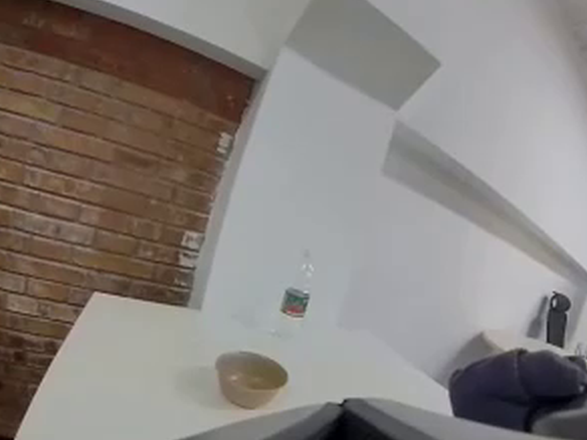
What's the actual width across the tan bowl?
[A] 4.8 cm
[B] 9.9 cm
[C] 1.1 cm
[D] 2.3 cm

[B]

